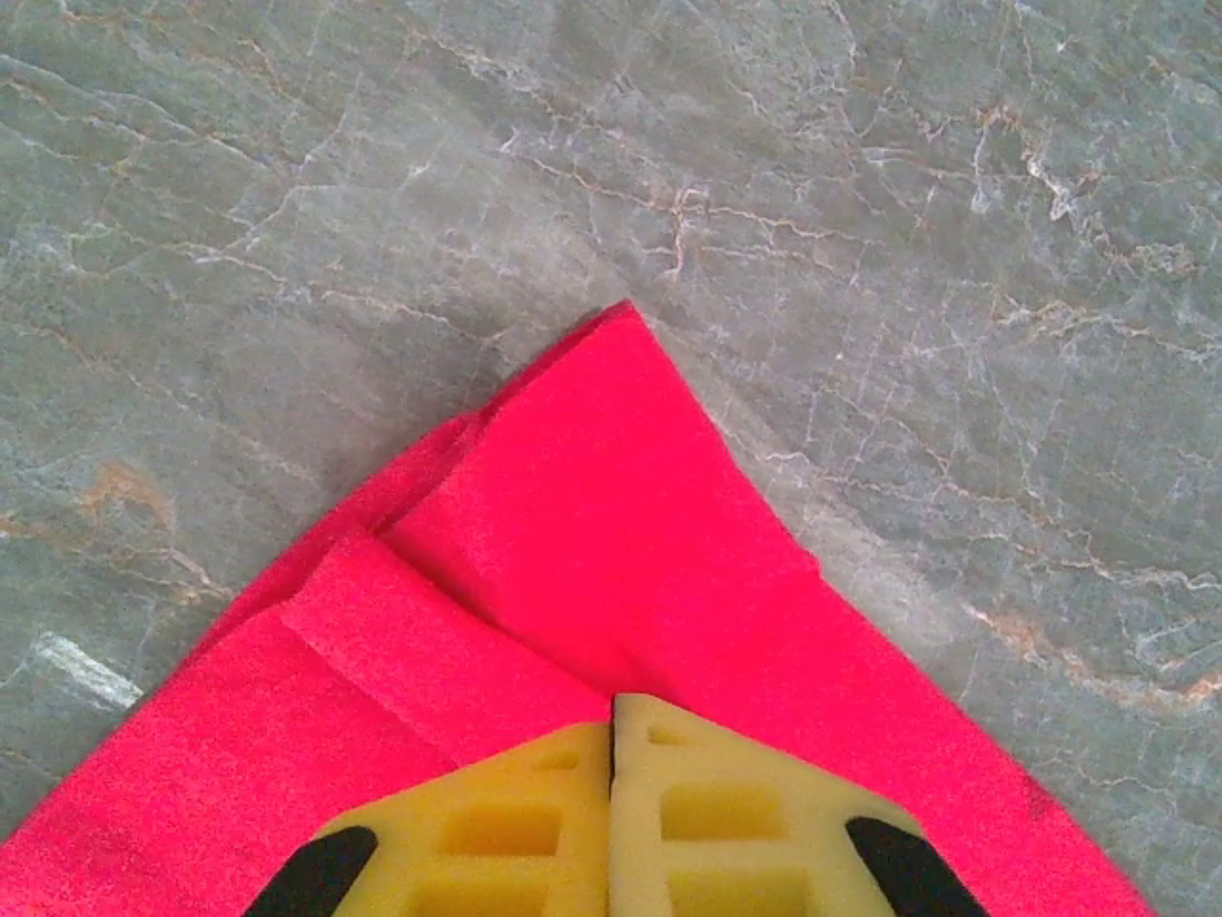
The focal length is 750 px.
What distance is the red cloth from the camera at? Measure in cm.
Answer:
Approximately 18.2 centimetres
